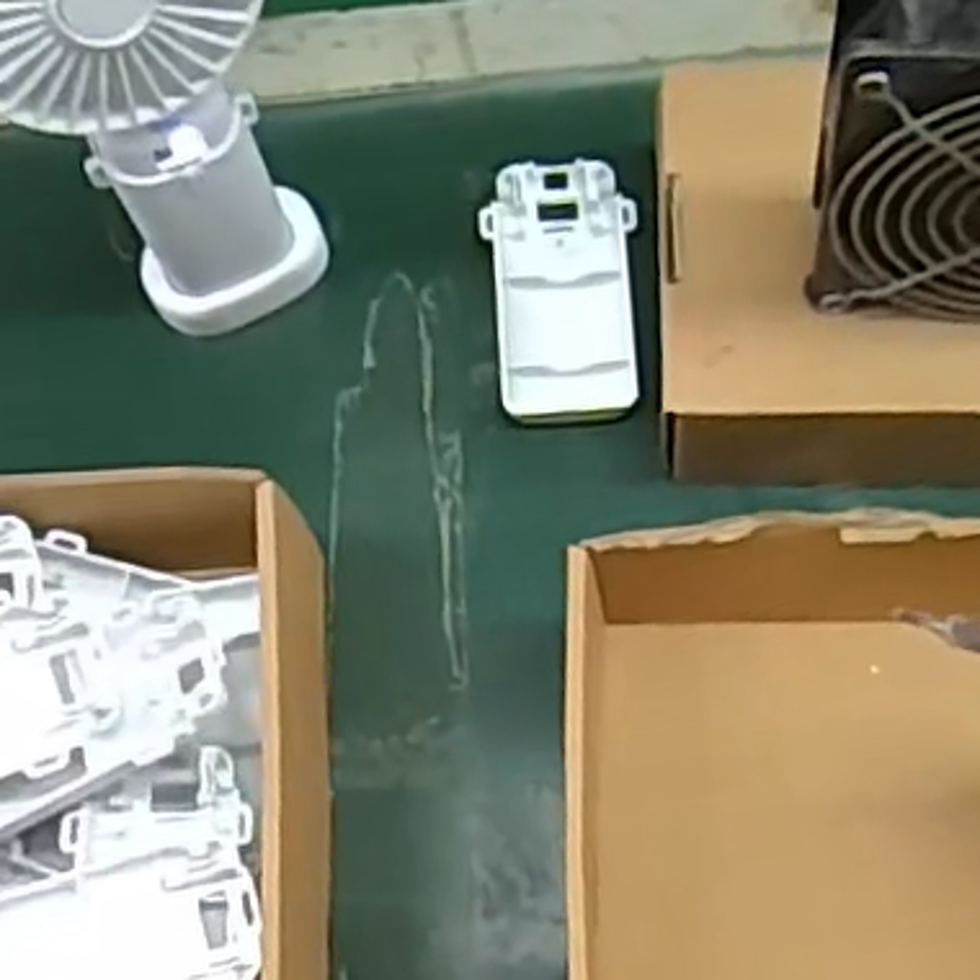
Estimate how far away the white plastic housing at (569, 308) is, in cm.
50.5
